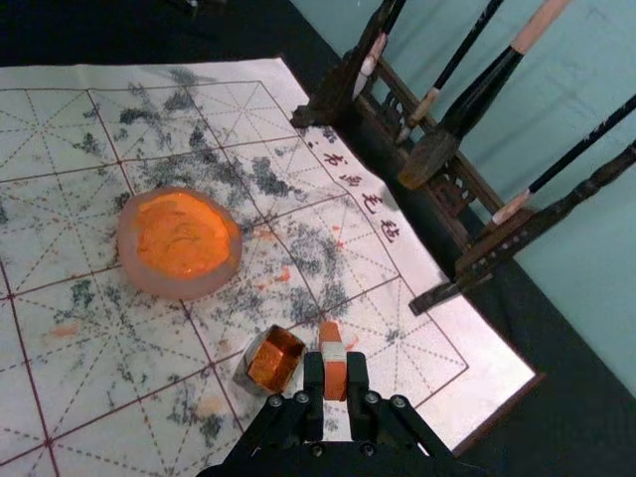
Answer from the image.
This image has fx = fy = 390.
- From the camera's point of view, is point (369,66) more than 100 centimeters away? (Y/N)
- N
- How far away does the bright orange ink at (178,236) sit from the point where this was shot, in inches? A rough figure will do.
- About 12 inches.
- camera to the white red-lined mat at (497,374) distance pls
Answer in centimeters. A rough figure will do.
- The depth is 34 centimeters.
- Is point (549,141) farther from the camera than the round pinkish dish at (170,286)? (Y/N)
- Y
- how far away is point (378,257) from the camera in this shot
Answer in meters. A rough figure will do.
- It's about 0.38 meters away.
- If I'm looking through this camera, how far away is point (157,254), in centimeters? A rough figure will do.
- 29 centimeters, roughly.
